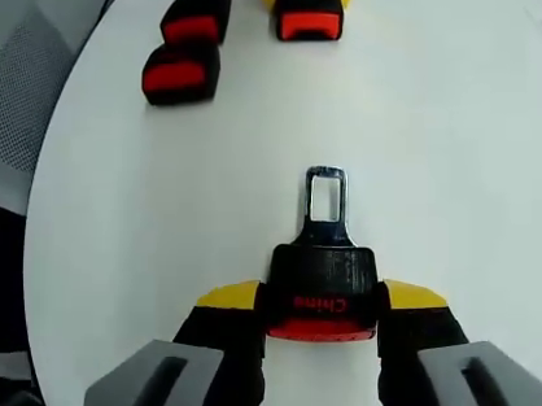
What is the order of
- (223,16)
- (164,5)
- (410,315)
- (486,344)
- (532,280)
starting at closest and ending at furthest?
(486,344), (410,315), (532,280), (223,16), (164,5)

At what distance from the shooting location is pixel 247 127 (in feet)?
0.558

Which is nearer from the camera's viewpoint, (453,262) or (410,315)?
(410,315)

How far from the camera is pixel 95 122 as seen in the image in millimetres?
185

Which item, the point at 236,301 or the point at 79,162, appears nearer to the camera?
the point at 236,301

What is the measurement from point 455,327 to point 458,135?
5.74 inches

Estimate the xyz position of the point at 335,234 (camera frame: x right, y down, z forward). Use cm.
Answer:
(3.2, 1.6, 13.6)

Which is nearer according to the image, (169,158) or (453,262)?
(453,262)

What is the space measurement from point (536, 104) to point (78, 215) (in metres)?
0.406

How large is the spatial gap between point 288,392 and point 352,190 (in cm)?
12.1

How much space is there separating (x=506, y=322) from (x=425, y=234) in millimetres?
90

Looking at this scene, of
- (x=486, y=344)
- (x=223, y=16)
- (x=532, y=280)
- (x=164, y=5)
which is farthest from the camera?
(x=164, y=5)

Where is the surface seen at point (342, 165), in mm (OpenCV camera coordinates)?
(42, -22, 157)

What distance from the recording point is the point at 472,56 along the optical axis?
7.04 inches

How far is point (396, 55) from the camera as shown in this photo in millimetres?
181

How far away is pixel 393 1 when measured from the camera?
0.206 meters

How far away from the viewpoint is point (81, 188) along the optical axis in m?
0.168

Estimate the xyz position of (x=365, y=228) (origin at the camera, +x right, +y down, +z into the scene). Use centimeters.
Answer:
(5.1, 1.5, 14.5)

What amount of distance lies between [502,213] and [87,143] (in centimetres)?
30.9

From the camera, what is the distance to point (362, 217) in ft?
0.483

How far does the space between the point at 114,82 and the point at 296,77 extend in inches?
6.25

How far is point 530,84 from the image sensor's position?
6.55 inches

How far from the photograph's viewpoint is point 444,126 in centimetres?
15.9
